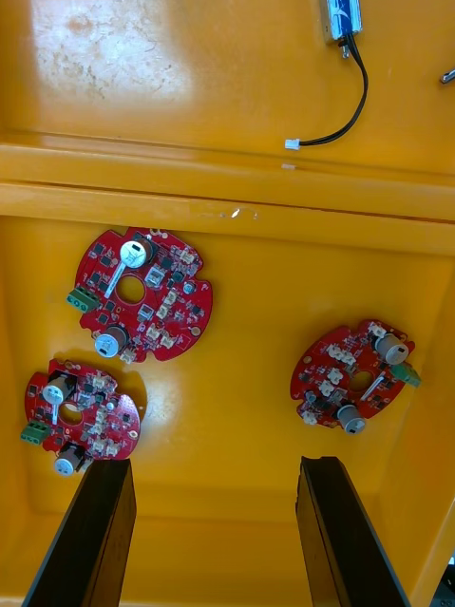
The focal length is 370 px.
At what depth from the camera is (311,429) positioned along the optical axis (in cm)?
29.9

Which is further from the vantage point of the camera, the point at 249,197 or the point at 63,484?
the point at 63,484

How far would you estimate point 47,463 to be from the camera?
0.306m

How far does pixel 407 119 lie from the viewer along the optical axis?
0.702 feet

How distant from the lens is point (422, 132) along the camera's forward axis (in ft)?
0.712

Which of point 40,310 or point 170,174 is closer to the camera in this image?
point 170,174

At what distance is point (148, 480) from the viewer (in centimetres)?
31.5

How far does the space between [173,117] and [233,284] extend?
0.107 metres

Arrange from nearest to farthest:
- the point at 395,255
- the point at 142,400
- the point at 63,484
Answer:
1. the point at 395,255
2. the point at 142,400
3. the point at 63,484

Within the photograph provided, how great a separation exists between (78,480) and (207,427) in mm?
125

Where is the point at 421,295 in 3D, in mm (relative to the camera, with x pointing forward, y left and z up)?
(257, -133, 5)

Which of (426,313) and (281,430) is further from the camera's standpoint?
(281,430)

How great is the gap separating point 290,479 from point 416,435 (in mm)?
108

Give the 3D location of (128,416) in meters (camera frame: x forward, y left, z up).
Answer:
(0.271, 0.072, -0.082)

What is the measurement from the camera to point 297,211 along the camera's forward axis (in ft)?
0.555

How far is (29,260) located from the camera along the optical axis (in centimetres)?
23.9

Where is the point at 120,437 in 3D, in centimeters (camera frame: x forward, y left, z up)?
(27.8, 8.0, -10.0)

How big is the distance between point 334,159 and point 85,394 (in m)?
0.230

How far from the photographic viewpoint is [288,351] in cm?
27.0

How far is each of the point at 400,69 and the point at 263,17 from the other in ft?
0.266

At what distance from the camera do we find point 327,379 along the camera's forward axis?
10.41 inches

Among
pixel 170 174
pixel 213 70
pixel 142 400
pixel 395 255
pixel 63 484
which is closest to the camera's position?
pixel 170 174

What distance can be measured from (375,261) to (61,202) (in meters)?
0.191
